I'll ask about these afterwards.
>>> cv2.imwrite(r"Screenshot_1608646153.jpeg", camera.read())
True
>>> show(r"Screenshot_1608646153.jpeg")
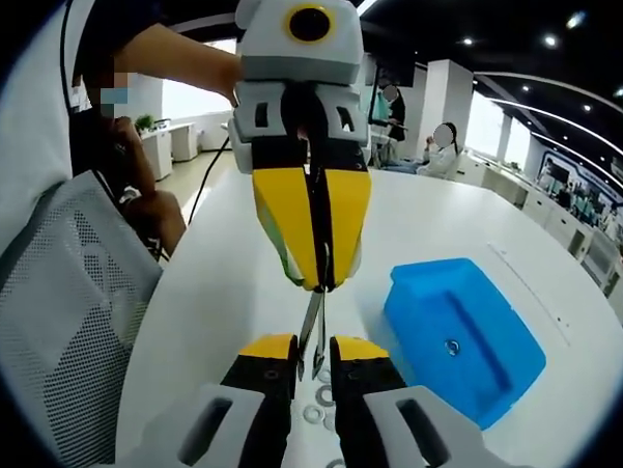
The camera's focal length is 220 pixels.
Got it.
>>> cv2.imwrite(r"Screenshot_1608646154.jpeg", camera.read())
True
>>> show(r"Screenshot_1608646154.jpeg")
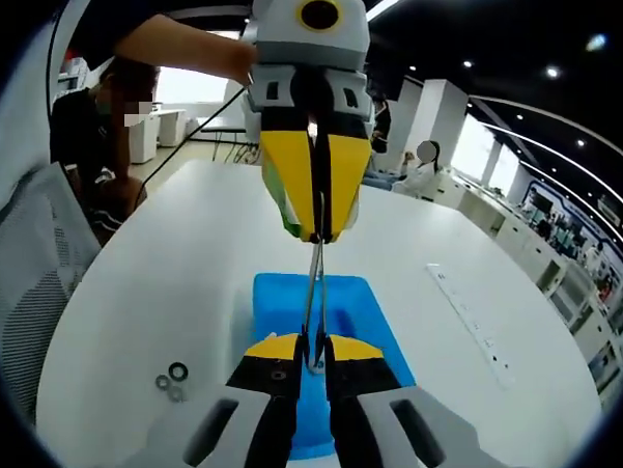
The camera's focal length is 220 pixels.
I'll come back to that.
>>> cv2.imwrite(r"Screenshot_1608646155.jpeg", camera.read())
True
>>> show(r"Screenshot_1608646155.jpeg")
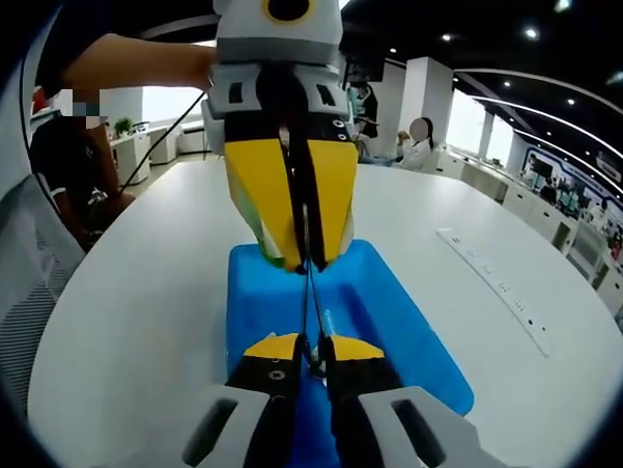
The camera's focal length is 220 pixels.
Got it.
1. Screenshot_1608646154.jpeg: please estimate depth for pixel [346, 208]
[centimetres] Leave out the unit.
8.4
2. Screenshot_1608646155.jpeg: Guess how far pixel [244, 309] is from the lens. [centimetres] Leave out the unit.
17.5
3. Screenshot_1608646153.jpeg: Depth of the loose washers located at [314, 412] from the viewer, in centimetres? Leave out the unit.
12.2
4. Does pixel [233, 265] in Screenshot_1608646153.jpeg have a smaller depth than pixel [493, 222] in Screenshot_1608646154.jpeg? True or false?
True
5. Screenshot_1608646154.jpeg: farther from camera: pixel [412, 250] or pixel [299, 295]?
pixel [412, 250]
